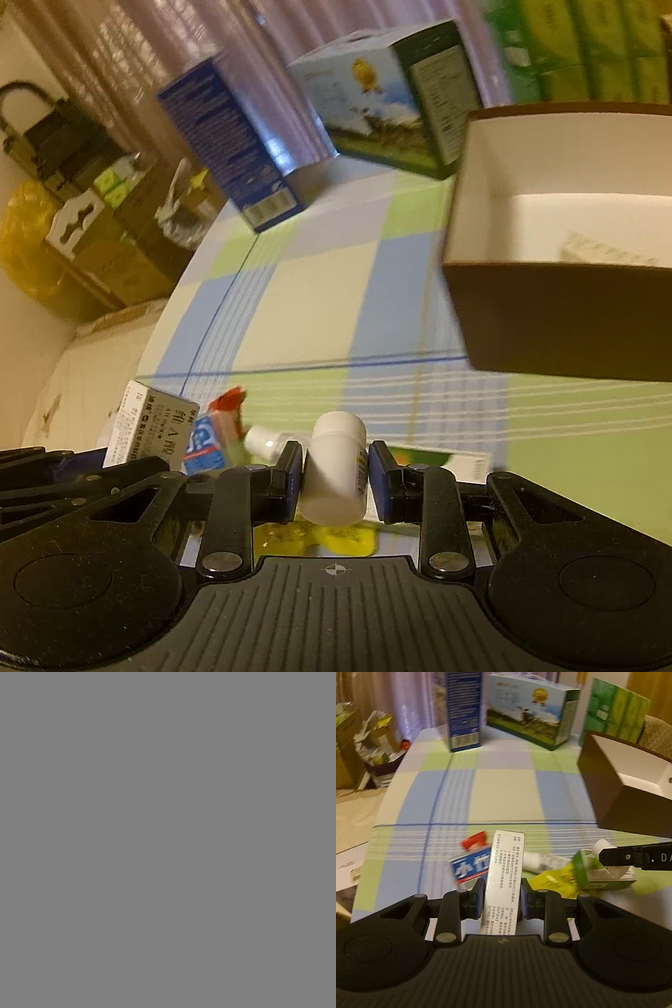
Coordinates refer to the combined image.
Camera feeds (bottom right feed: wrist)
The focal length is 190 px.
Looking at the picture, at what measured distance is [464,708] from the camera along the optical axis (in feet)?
1.29

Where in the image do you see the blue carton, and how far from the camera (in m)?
[464, 711], 0.402 m

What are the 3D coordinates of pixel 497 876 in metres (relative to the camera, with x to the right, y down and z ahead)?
(-0.005, 0.028, 0.143)

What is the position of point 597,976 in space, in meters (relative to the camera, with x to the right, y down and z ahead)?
(0.027, 0.039, 0.040)

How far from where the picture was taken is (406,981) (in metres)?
0.04

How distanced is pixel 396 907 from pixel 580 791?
1.484ft

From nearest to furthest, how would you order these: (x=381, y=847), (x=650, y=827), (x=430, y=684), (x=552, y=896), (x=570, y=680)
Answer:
(x=552, y=896) < (x=381, y=847) < (x=650, y=827) < (x=570, y=680) < (x=430, y=684)

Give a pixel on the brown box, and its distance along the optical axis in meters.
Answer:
(637, 806), 0.304 meters

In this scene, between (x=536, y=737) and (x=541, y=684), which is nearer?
(x=541, y=684)

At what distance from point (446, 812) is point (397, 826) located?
0.338 feet

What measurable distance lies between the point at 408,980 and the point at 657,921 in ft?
1.31

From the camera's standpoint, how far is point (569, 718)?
1.589ft

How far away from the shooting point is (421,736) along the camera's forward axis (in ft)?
1.79

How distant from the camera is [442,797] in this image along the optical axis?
38.6cm

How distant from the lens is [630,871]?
0.28m

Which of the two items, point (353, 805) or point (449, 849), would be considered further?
point (353, 805)

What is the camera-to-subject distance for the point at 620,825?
1.167 feet

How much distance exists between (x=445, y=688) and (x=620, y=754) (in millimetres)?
508

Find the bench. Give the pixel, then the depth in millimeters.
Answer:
[503,796], 401 millimeters

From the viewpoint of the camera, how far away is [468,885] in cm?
24.9
